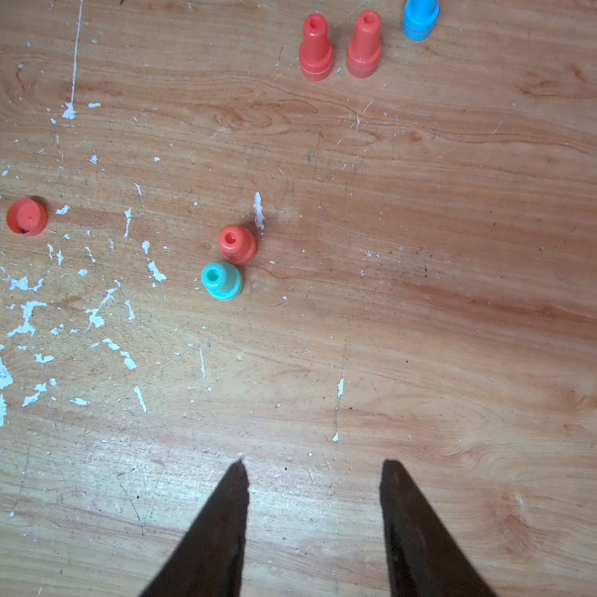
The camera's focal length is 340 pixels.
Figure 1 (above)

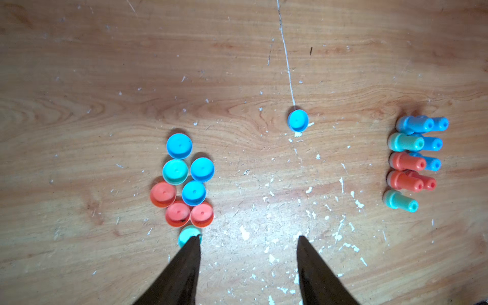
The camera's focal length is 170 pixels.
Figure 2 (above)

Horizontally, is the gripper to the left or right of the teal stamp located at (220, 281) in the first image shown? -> right
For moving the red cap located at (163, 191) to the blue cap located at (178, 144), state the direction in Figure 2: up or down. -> up
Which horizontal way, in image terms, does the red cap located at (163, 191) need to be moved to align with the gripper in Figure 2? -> right
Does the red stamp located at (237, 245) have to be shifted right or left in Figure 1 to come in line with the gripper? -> right
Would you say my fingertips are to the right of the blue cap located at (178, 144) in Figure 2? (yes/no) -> yes
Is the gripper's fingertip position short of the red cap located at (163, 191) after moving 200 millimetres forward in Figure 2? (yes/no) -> no
